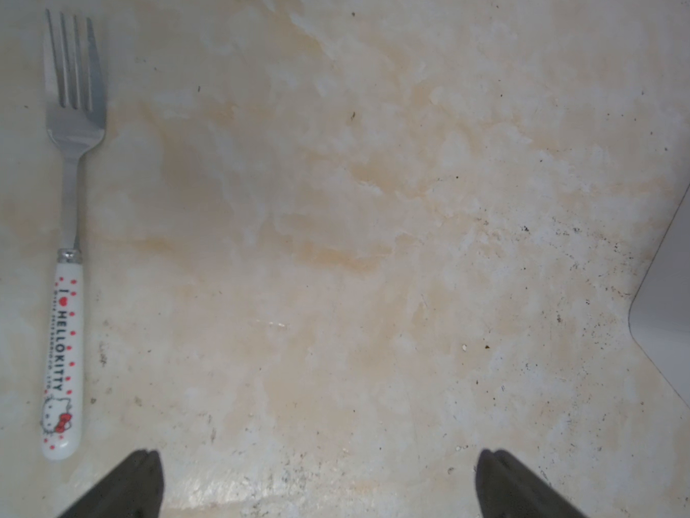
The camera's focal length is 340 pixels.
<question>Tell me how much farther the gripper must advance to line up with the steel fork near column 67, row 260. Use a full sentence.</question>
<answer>In the pointing direction, the distance still to close between the jaws and the steel fork near column 67, row 260 is 75 millimetres.</answer>
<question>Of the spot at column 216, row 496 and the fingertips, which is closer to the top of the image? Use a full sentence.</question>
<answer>The fingertips are closer to the top edge than the spot at column 216, row 496.</answer>
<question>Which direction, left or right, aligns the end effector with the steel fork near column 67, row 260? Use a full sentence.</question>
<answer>To grasp the steel fork near column 67, row 260, the jaws have to slide left.</answer>
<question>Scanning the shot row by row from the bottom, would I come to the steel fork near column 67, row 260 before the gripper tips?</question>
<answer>No.</answer>
